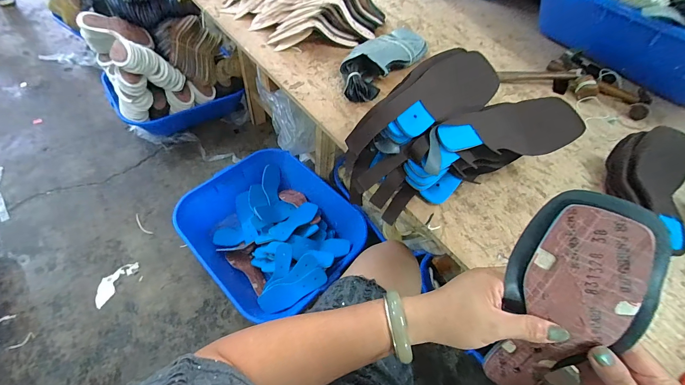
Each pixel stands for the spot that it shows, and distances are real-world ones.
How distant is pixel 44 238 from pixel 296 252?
3.244 feet

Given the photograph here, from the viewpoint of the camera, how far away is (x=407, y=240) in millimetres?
1081

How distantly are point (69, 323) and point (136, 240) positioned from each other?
0.318m

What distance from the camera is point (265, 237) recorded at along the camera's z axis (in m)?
1.085

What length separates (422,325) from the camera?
28.8 centimetres

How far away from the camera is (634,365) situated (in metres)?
0.262

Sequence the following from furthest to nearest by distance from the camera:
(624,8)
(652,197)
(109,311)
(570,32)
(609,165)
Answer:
(109,311)
(570,32)
(624,8)
(609,165)
(652,197)

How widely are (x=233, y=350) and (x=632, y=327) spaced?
356 millimetres

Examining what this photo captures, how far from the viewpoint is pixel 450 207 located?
1.713ft

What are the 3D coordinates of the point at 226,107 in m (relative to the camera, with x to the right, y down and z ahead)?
(-0.579, -0.427, 1.531)

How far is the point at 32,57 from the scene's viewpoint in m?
1.797

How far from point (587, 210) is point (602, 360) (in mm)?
136

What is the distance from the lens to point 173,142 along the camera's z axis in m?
1.457

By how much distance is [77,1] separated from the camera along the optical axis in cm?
164.3

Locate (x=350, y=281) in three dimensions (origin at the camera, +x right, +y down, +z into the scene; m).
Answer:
(0.015, 0.169, 0.579)

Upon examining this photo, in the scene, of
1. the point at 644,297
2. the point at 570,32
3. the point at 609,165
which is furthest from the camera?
the point at 570,32

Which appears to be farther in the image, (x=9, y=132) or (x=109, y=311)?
(x=9, y=132)

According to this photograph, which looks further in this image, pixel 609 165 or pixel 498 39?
pixel 498 39

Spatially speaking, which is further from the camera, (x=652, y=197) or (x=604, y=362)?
(x=652, y=197)

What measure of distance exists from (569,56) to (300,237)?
95.2 cm

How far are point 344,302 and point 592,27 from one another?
89.9cm

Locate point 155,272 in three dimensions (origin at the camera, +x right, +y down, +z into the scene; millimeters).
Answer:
(-685, 294, 1117)

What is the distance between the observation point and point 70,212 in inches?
47.93
